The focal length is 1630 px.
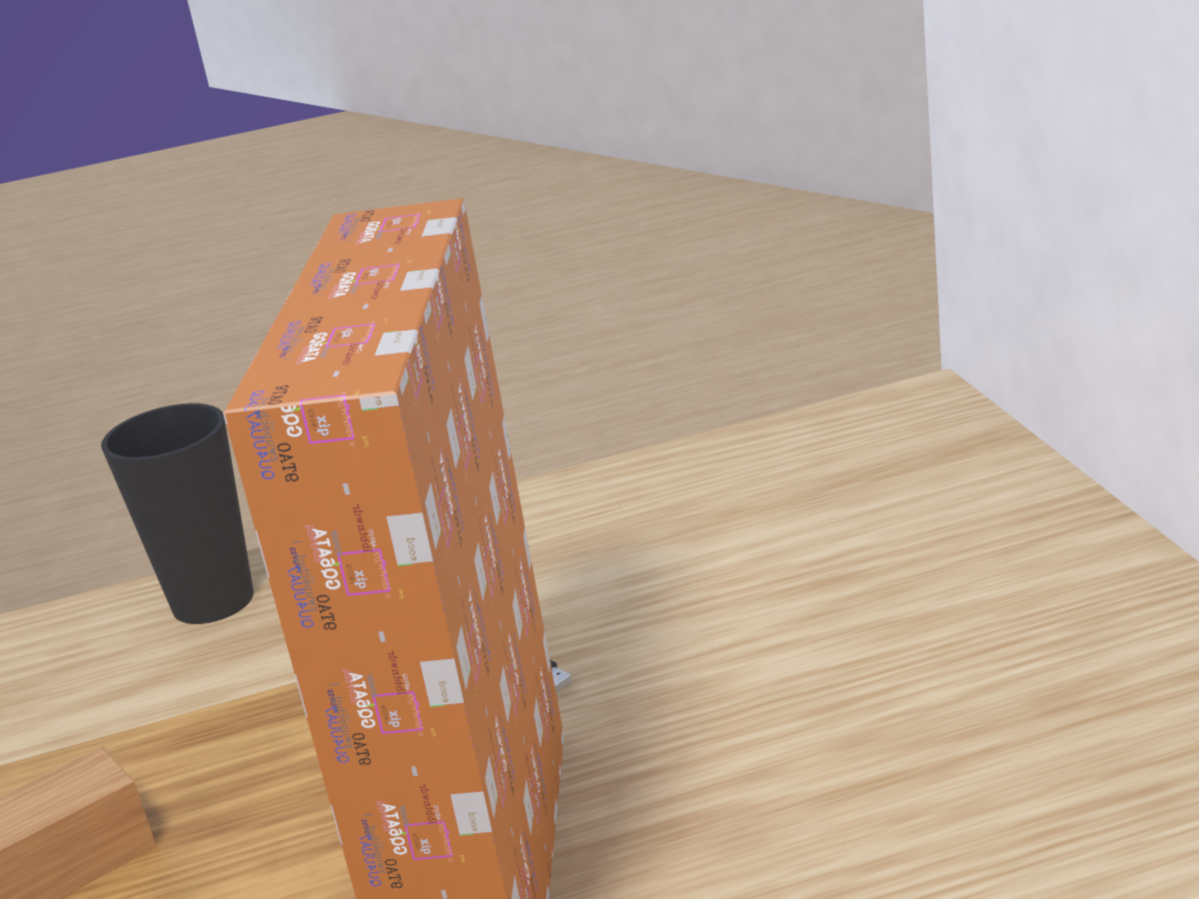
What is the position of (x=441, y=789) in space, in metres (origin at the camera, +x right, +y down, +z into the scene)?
(-0.055, 0.117, 0.562)

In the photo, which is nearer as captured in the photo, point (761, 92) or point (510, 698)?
point (510, 698)

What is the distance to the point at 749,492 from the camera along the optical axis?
0.96 m

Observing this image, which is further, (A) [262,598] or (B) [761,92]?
(B) [761,92]

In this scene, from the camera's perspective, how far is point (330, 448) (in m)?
0.50

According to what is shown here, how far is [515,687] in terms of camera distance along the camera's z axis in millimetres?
651

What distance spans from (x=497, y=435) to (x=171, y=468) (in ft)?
0.87

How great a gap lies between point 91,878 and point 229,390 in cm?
255.4

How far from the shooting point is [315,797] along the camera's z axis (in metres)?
0.76

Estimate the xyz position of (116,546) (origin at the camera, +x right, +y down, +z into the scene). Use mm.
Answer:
(-798, 161, 2689)

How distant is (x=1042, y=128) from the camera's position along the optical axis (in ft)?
2.88

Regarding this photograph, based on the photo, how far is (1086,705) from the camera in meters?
0.74

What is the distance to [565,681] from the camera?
81.0 cm

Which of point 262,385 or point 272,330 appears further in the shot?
point 272,330

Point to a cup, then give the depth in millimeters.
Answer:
(185, 506), 877 millimeters

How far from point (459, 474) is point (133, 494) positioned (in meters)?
0.36

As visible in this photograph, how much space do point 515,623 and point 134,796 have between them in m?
0.20

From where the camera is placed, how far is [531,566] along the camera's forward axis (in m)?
0.73
